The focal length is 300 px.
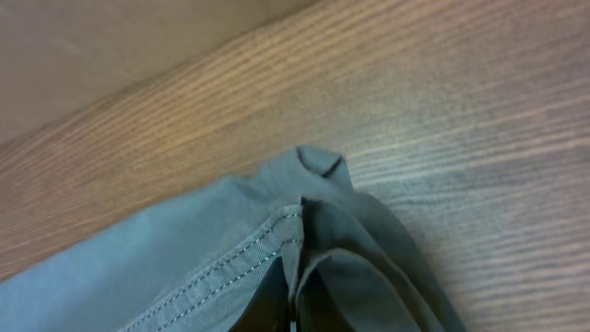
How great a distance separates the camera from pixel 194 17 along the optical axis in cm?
22.1

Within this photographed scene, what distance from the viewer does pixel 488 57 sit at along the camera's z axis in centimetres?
18.7

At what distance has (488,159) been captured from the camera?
17.4cm

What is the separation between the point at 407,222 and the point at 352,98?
0.299 ft

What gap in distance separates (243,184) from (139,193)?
10.1cm

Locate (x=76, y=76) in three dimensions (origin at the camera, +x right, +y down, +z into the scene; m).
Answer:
(-0.182, -0.075, 0.251)

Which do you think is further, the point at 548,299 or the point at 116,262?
the point at 116,262

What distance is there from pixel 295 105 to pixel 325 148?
42 millimetres

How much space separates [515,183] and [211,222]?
0.193 m

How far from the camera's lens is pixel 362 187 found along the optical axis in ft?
0.634

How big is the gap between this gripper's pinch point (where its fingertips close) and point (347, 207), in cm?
9.9

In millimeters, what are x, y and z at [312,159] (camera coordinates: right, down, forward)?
(14, -4, 206)

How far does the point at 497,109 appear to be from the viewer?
17.8 centimetres

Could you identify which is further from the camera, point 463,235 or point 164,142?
point 164,142

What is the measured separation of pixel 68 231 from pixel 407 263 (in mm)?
286

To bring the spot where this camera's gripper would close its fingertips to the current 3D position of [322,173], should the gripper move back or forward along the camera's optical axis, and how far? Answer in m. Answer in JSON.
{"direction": "forward", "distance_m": 0.107}

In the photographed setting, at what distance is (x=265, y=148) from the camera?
0.223 meters

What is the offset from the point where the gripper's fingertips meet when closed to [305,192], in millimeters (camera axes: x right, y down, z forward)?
(9, -17, 105)

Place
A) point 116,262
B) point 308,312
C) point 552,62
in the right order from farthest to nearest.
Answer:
point 116,262
point 552,62
point 308,312

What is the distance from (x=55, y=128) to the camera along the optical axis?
0.307m

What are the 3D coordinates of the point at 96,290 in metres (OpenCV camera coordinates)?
(-0.157, 0.100, 0.237)

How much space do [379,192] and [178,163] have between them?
0.160 meters

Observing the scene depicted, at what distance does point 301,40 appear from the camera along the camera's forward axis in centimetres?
23.4

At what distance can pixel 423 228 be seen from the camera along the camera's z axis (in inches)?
6.95

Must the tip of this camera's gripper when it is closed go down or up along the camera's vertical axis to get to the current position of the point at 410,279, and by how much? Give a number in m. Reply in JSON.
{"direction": "down", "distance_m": 0.030}

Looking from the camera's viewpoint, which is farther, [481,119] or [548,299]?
[481,119]

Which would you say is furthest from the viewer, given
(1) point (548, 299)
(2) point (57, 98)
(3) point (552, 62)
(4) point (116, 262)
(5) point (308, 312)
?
(2) point (57, 98)
